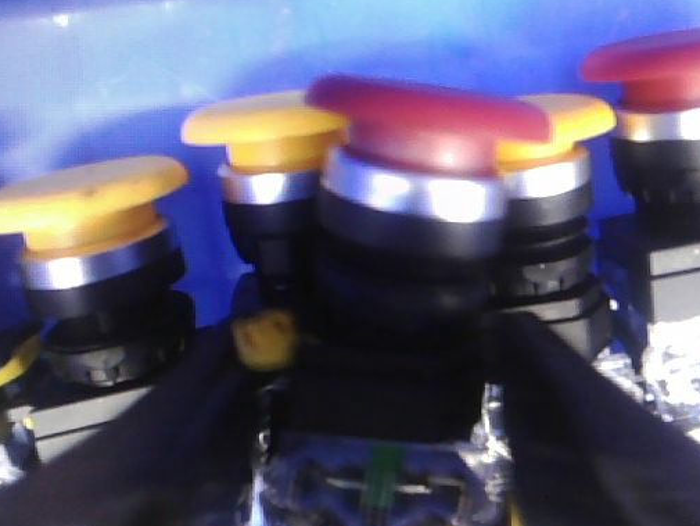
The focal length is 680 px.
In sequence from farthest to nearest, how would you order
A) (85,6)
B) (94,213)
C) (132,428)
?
(85,6) → (94,213) → (132,428)

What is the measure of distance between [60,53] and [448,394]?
4.30 inches

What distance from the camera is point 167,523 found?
0.076 m

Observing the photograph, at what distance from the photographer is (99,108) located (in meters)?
0.148

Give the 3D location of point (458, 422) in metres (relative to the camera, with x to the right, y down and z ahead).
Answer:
(0.016, 0.024, 0.104)

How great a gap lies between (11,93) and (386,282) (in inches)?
3.90

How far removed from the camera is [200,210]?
0.498 feet

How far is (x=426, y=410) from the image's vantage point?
0.340 ft

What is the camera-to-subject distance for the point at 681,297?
0.131 metres

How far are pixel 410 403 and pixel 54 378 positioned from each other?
7.2 centimetres

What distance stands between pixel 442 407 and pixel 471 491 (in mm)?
14

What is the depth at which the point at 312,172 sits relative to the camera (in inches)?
4.66

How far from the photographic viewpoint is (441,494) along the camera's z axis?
0.347 ft

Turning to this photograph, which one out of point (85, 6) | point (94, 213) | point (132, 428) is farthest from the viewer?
point (85, 6)

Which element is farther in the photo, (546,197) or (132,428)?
(546,197)

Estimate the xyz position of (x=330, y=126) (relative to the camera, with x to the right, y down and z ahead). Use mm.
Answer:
(-3, -24, 117)

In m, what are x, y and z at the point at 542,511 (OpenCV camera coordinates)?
(0.025, 0.033, 0.093)

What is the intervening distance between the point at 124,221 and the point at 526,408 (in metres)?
0.076

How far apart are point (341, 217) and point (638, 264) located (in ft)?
0.220

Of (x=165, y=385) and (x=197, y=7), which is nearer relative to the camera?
(x=165, y=385)

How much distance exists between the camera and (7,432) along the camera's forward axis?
133 millimetres

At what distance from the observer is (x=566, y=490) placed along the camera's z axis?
8.5 centimetres
